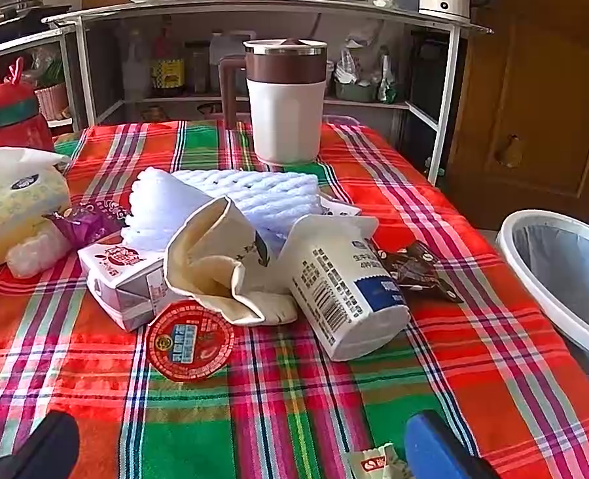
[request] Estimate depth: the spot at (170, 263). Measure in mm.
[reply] 169 millimeters, roughly.
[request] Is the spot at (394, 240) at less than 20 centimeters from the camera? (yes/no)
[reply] no
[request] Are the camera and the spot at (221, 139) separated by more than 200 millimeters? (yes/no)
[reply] yes
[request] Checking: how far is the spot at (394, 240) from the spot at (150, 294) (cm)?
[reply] About 19.5 centimeters.
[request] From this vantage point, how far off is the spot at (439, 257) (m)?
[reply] Roughly 0.309 meters from the viewpoint.
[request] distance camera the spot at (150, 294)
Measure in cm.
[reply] 21.6 centimeters.
